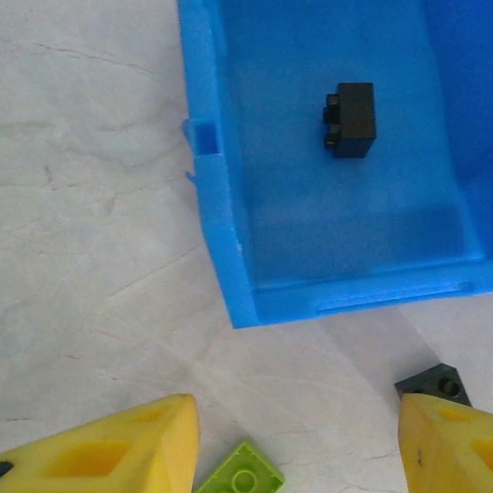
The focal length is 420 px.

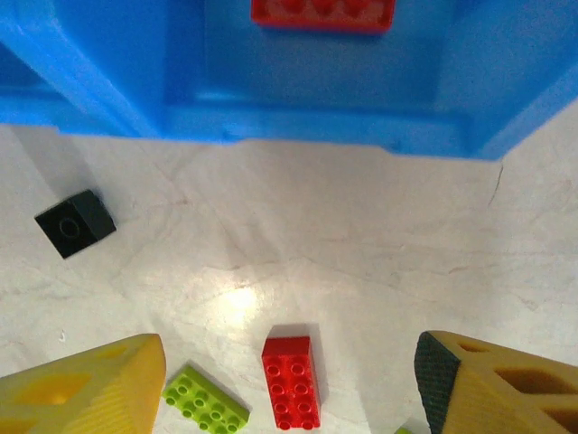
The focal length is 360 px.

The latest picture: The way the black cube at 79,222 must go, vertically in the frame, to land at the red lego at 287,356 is down.
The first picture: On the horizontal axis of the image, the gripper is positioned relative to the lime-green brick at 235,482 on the right.
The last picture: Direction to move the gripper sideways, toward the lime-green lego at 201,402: left.
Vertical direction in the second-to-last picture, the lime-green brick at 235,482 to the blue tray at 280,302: up.
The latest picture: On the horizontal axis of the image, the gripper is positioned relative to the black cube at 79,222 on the right.
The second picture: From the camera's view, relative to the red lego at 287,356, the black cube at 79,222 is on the left.
